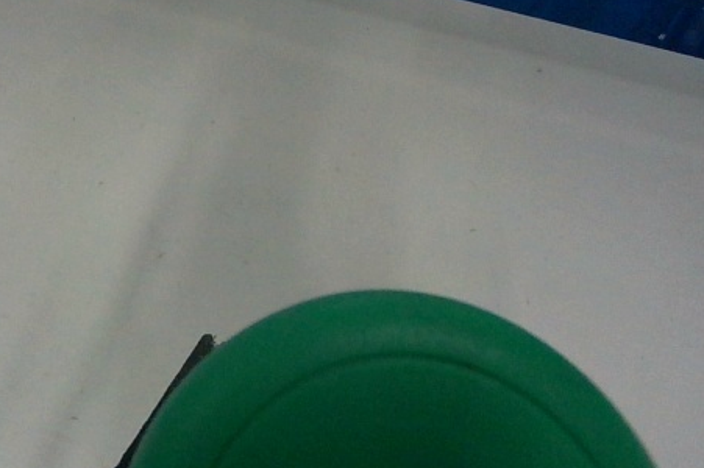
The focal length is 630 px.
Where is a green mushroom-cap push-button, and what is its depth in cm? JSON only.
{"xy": [401, 456], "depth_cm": 6.7}
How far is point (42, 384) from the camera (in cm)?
21.6
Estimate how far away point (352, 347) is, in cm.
7.3
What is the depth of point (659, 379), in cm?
24.3
